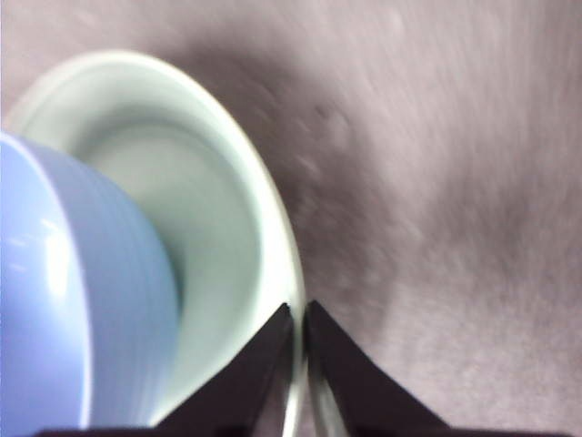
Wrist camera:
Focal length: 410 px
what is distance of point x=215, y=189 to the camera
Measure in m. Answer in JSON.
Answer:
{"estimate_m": 0.163}
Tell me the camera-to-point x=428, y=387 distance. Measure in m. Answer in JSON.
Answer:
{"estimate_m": 0.148}
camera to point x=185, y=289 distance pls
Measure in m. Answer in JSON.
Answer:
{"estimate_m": 0.163}
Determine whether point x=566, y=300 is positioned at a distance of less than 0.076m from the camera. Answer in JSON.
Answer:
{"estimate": false}
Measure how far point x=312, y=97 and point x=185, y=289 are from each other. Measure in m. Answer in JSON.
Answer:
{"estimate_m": 0.094}
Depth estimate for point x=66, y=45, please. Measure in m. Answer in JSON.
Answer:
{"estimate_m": 0.232}
